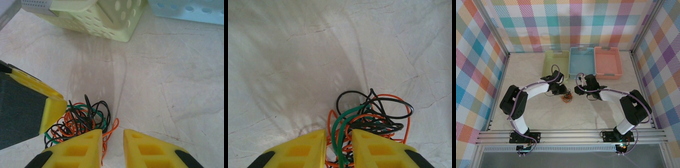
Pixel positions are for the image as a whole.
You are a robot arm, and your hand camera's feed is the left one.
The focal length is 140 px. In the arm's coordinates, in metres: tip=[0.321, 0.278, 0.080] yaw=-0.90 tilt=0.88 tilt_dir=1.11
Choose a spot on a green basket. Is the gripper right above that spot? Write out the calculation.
Green basket: at (105, 18)
Going straight down, the gripper lands at: (140, 133)
Gap right in the image ≈ -0.007 m
Gap up in the image ≈ 0.105 m
Image right, in the arm's axes = (cos(yaw), sin(yaw)) = (cos(-0.90), sin(-0.90)) = (0.622, -0.783)
Image up, in the arm's axes = (-sin(yaw), cos(yaw)) = (0.783, 0.622)
Move = gap right × image right + gap up × image up = -0.007 × (0.622, -0.783) + 0.105 × (0.783, 0.622) = (0.078, 0.071) m
New position = tip + move = (0.321, 0.278) + (0.078, 0.071) = (0.399, 0.349) m
Distance to move = √(0.078² + 0.071²) = 0.105 m
Lined up (within 0.02 m)? 0.105 ≥ 0.02, so no
